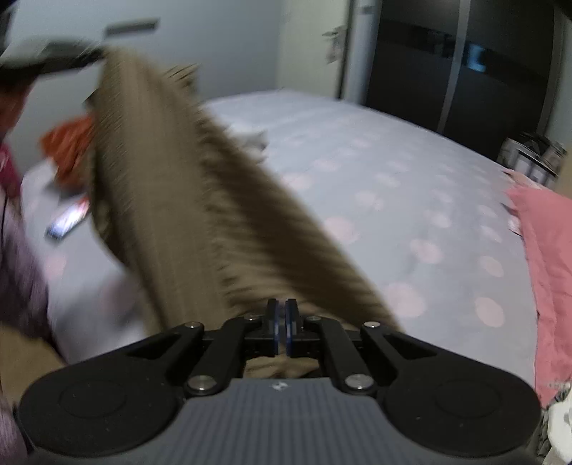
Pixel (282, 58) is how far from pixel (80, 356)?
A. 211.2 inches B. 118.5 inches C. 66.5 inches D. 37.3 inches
B.
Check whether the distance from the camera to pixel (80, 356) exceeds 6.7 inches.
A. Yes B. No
A.
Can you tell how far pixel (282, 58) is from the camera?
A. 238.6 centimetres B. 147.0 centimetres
A.
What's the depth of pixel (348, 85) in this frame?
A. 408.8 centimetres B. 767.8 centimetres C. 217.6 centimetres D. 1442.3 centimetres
C.
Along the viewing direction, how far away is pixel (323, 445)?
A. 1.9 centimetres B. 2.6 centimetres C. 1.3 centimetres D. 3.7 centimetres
D.
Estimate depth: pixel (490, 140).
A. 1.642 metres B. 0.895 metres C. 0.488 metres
A.
